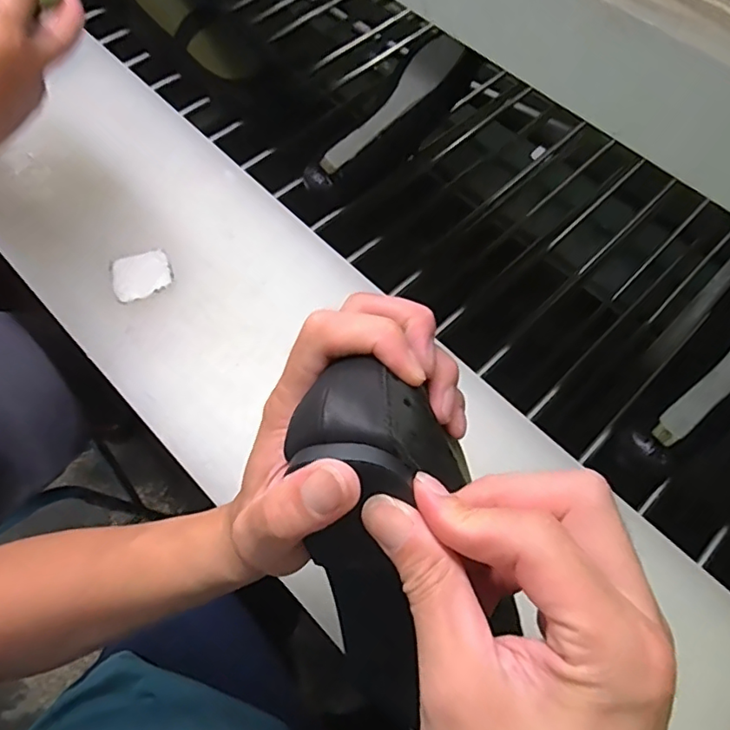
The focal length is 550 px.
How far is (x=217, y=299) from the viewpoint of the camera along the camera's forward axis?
52.3cm

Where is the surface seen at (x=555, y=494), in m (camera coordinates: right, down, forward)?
(0.069, 0.047, 0.198)

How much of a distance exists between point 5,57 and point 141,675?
0.500m

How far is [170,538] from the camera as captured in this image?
0.314 metres

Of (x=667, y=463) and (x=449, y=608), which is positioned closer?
(x=449, y=608)

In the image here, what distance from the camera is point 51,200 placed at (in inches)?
23.19

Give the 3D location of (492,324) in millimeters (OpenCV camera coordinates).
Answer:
(138, -44, 591)

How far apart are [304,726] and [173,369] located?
32.4cm

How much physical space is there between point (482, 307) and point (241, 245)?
263 millimetres

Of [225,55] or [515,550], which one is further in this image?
[225,55]

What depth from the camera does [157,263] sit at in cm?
53.3

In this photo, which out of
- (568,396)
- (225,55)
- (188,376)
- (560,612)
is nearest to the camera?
(560,612)

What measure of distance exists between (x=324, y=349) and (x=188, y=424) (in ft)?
0.906

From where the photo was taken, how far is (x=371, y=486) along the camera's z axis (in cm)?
20.9

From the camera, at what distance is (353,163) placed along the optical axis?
2.096 feet

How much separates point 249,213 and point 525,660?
502 millimetres

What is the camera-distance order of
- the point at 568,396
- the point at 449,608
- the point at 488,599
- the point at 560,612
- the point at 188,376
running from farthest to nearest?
the point at 568,396
the point at 188,376
the point at 488,599
the point at 449,608
the point at 560,612

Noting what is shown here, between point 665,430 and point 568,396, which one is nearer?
point 665,430

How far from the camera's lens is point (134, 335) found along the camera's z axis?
0.501 m

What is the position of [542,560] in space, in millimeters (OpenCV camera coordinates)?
(56, 62, 174)

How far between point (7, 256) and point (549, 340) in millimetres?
545

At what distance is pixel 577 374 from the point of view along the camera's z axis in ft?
1.854

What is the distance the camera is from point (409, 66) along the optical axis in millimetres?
640
